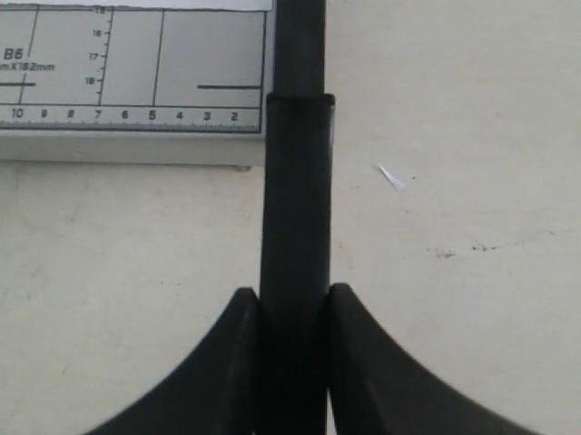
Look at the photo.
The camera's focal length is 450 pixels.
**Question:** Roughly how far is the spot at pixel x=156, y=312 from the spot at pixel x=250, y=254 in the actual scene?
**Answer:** It's about 1.8 in.

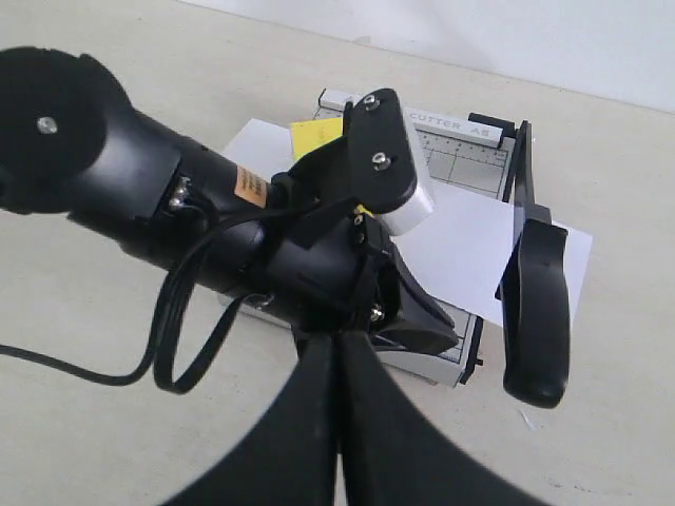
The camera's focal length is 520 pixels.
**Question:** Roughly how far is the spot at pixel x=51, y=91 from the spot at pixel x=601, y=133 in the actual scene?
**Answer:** It's about 19.4 in.

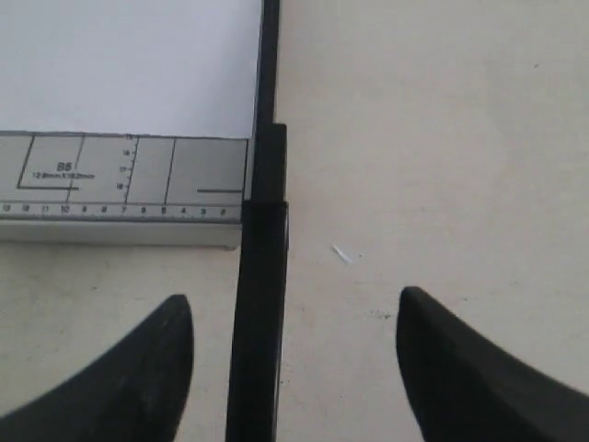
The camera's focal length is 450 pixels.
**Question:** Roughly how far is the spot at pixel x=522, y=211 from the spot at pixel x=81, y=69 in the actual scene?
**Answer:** It's about 10.5 in.

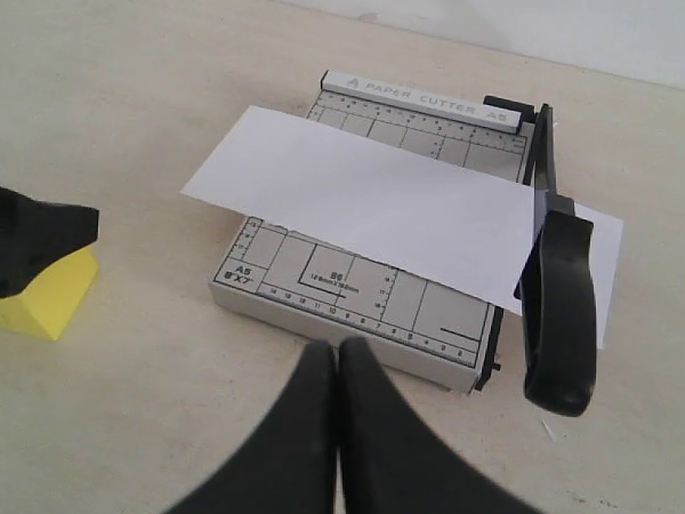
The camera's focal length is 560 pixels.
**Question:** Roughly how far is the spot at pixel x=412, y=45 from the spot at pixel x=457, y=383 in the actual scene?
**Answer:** It's about 14.5 in.

